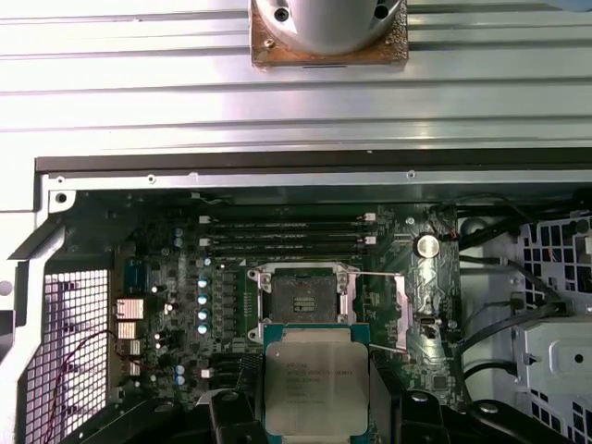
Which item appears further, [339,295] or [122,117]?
[122,117]

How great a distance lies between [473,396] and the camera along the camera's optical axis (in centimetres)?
34.0

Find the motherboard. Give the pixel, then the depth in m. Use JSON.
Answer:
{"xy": [175, 232], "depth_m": 0.336}

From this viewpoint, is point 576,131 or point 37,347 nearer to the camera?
point 37,347

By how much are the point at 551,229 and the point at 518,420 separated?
26.2 centimetres

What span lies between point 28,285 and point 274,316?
189mm

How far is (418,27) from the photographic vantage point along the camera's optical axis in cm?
37.3

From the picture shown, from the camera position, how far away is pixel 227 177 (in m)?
0.19

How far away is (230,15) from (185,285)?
0.28 metres

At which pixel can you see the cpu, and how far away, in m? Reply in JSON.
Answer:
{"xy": [314, 379], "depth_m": 0.155}

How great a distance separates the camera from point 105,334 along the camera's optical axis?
0.30 m

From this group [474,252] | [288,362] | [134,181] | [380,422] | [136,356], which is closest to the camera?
[380,422]

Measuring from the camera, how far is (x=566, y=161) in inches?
7.43

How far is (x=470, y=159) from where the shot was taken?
0.19m

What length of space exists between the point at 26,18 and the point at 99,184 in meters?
0.32

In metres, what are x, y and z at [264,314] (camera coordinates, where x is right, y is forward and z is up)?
(-0.027, 0.333, -0.081)

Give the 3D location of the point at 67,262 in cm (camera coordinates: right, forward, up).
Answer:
(-15.6, 25.1, -2.5)

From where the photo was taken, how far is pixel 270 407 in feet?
0.51

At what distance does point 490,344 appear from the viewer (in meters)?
0.34
